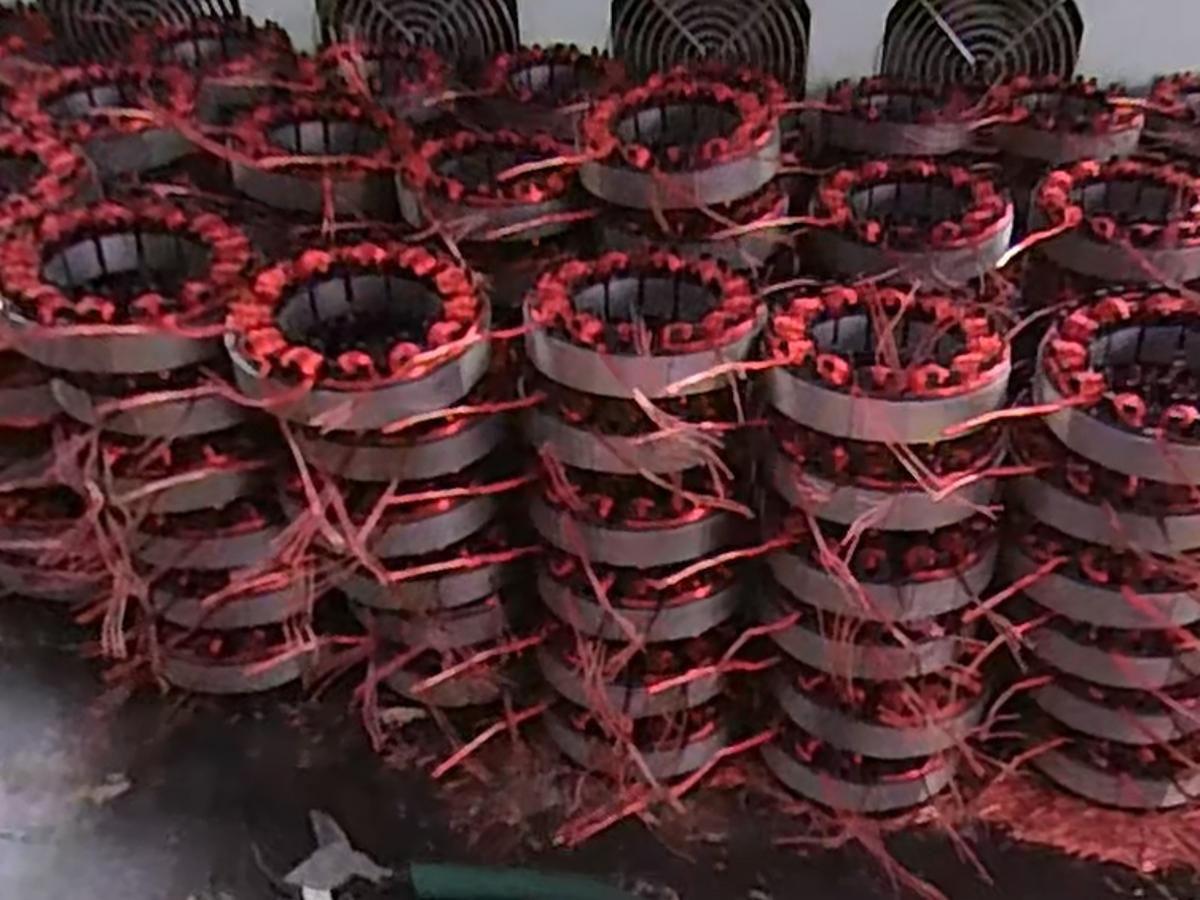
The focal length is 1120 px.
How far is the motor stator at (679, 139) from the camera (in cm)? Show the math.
Edge pixels: (580, 142), (780, 142)
True size ≈ 8.7 cm
Size in pixels = 780 - 580 = 200 px
Distance = focal length × true size / size in pixels = 1120 × 8.7 / 200 = 48.7 cm
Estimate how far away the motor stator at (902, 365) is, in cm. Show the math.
Edge pixels: (763, 351), (1008, 377)
True size ≈ 8.9 cm
Size in pixels = √((1008 - 763)² + (377 - 351)²) = 246 px
Distance = focal length × true size / size in pixels = 1120 × 8.9 / 246 = 40.5 cm
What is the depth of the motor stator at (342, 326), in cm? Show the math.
Edge pixels: (225, 343), (491, 345)
True size ≈ 9.6 cm
Size in pixels = √((491 - 225)² + (345 - 343)²) = 266 px
Distance = focal length × true size / size in pixels = 1120 × 9.6 / 266 = 40.4 cm
